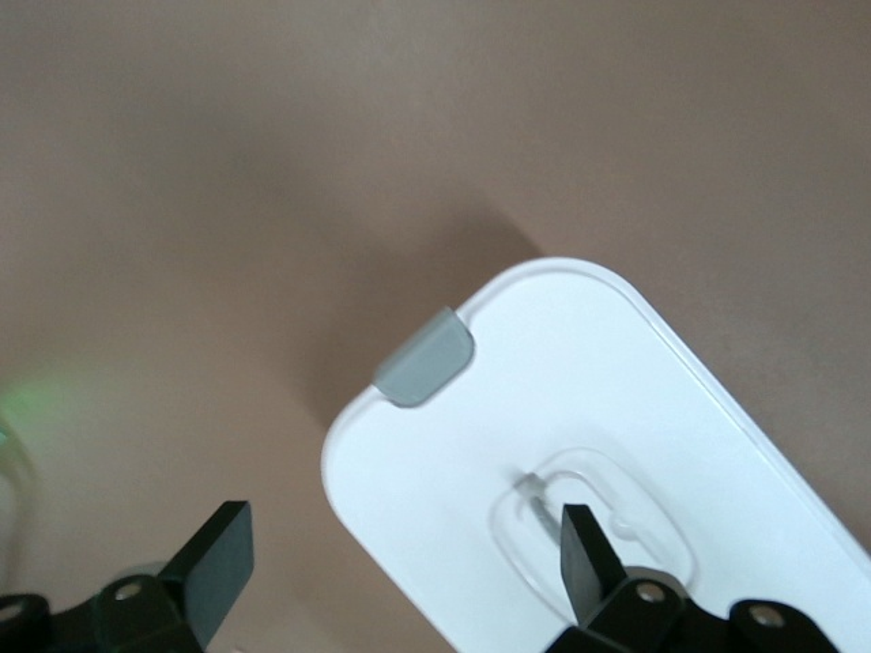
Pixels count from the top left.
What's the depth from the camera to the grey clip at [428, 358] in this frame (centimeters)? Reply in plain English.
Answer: About 31.1 cm from the camera.
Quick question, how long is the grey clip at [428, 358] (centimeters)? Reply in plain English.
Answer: 6.6 cm.
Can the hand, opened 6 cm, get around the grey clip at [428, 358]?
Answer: yes
